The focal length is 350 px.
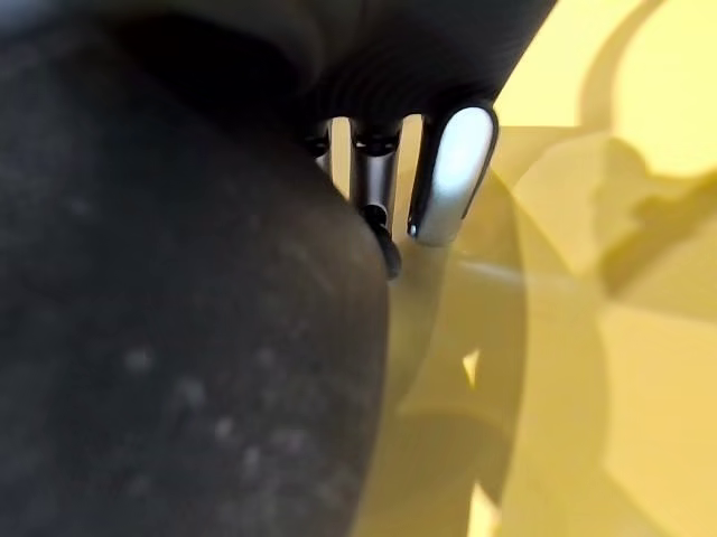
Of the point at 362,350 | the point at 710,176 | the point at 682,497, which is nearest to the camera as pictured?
the point at 362,350

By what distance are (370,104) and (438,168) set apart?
2.7cm

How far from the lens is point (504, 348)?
0.113 metres

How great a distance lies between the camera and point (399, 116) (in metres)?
0.078

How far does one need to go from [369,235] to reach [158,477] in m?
0.052

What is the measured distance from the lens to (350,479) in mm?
55

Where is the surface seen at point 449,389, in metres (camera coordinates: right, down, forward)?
(0.035, 0.034, 0.115)

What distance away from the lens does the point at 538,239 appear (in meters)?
0.125

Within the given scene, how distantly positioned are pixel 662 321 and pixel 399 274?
8.1cm

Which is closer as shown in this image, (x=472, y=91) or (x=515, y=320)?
(x=472, y=91)

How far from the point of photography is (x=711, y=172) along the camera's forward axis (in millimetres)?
116

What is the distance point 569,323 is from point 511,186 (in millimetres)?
58

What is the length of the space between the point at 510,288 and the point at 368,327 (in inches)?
3.05

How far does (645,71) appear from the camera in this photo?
12.7 centimetres

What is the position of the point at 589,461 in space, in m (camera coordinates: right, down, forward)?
(0.066, 0.047, 0.094)

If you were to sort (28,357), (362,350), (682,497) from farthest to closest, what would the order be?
(682,497), (362,350), (28,357)

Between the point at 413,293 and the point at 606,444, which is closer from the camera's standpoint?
the point at 606,444

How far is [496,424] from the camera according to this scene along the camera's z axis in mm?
105

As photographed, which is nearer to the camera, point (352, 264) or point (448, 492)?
point (352, 264)

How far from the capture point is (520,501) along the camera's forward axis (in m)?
0.099

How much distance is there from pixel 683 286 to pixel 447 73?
0.325ft

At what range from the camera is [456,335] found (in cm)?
12.1

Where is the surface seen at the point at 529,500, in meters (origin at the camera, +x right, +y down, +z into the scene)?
(0.052, 0.060, 0.098)
